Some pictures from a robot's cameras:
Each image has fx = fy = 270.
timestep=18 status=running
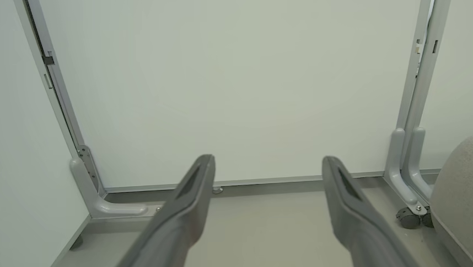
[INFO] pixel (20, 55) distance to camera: 577 millimeters
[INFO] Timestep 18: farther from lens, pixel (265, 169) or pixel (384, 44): pixel (265, 169)
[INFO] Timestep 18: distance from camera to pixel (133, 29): 701 millimeters
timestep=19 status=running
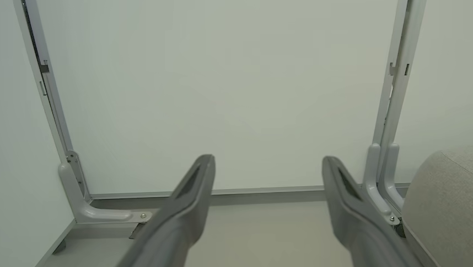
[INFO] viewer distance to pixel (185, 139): 848 millimeters
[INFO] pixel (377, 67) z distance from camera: 778 millimeters
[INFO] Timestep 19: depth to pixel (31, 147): 639 millimeters
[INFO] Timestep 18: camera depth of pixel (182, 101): 774 millimeters
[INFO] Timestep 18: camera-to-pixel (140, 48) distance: 719 millimeters
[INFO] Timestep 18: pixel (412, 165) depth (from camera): 822 millimeters
